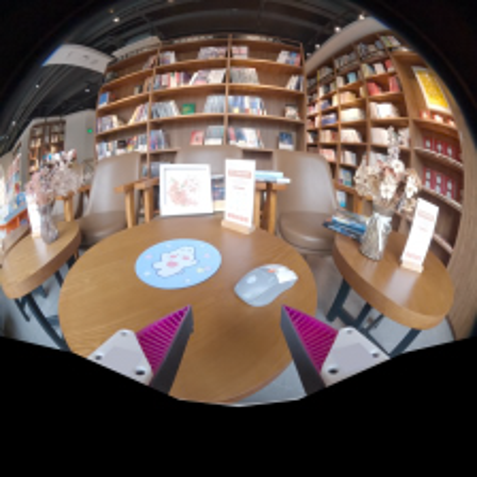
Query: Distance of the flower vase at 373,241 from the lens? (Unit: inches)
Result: 16.6
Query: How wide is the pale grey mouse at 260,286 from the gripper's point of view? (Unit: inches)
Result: 2.6
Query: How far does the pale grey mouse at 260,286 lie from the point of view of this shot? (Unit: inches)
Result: 12.3
